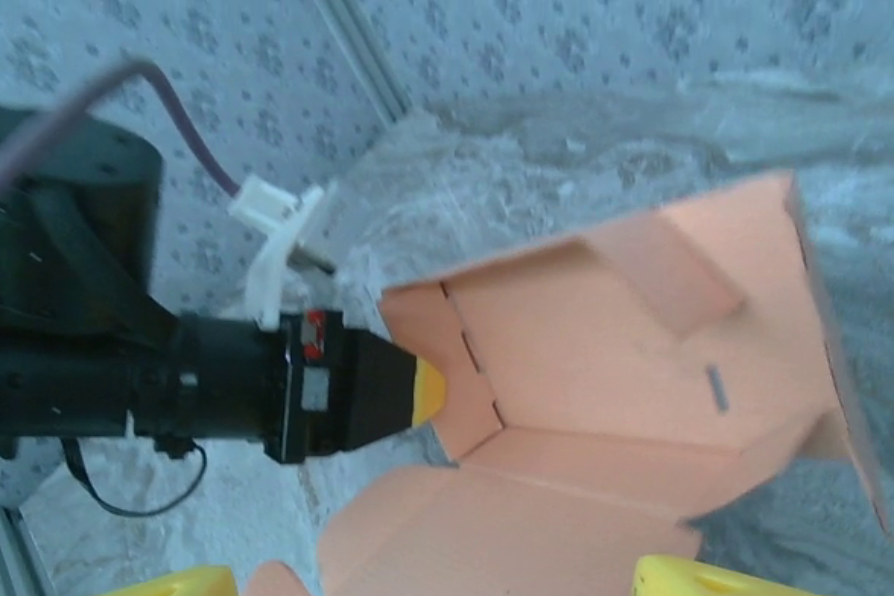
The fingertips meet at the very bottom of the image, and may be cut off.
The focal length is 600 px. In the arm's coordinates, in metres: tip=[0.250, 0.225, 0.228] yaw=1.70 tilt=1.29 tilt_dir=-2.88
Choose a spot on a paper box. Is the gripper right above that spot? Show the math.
Paper box: at (640, 364)
Where the gripper would land: below the picture
Error right in the picture: about 0.044 m
Error up in the picture: about 0.126 m
Picture right, in the arm's axes = (cos(yaw), sin(yaw)) = (cos(1.70), sin(1.70)) = (-0.129, 0.992)
Picture up, in the arm's axes = (-sin(yaw), cos(yaw)) = (-0.992, -0.129)
Move = error right * picture right + error up * picture up = 0.044 * (-0.129, 0.992) + 0.126 * (-0.992, -0.129) = (-0.131, 0.027) m
New position = tip + move = (0.250, 0.225) + (-0.131, 0.027) = (0.119, 0.252) m
Distance to move = sqrt((-0.131)^2 + 0.027^2) = 0.134 m
Lined up (within 0.02 m)? 0.134 >= 0.02, so no
